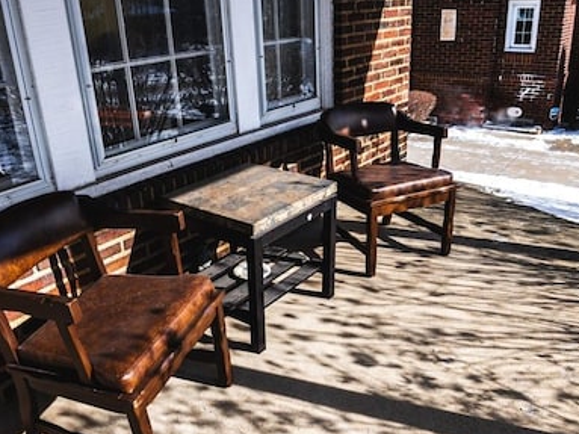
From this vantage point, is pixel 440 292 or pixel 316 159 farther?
pixel 316 159

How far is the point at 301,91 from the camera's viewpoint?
421cm

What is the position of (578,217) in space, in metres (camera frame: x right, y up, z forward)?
(2.42, 0.00, 4.66)

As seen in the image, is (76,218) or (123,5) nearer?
(76,218)

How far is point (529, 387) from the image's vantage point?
249 centimetres

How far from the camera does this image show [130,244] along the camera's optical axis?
290 centimetres

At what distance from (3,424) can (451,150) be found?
10531mm

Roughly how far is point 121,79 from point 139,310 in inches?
52.3

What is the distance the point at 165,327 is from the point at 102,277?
0.60 m

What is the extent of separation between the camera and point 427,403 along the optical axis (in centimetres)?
239

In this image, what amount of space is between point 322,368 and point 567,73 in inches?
516

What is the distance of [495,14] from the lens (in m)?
12.8

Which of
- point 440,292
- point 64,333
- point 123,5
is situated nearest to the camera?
point 64,333

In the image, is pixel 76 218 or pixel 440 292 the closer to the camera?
pixel 76 218

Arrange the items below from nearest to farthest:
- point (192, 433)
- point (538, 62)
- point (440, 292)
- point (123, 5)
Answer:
point (192, 433) < point (123, 5) < point (440, 292) < point (538, 62)

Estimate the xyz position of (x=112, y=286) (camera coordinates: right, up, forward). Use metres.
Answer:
(-0.76, -0.30, 2.32)

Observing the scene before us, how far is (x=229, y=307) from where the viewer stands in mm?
2739

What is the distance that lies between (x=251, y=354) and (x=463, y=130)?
11.7m

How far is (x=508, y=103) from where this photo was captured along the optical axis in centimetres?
1333

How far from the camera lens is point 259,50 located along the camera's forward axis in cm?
357

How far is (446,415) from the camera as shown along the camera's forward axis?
2321mm

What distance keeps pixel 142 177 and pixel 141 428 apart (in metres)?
1.44

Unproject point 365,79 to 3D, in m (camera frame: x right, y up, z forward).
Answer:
(0.62, 1.13, 4.56)
